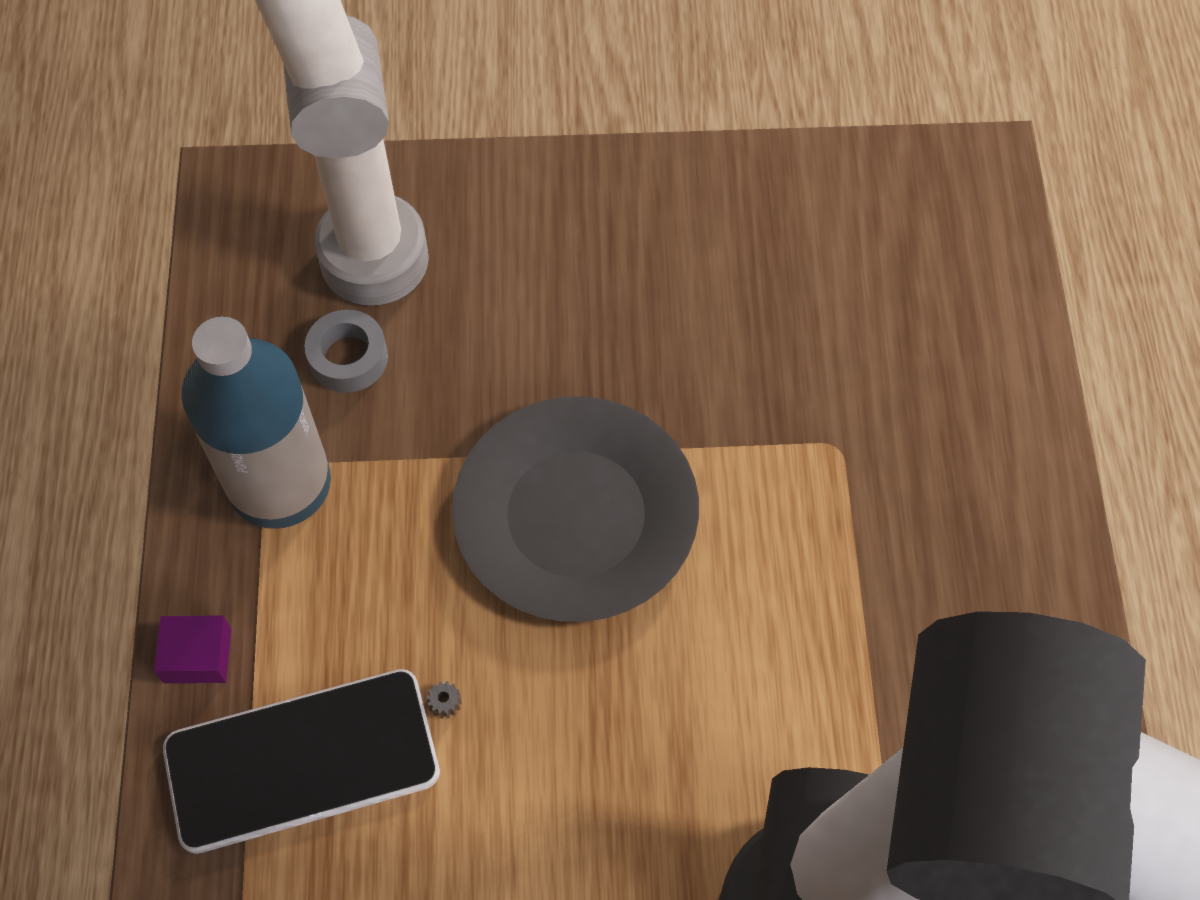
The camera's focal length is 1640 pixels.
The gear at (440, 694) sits 98.5 centimetres from the camera.
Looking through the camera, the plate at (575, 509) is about 104.2 centimetres away.
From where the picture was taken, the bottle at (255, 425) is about 92.6 centimetres away.
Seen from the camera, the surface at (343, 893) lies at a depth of 94.1 centimetres.
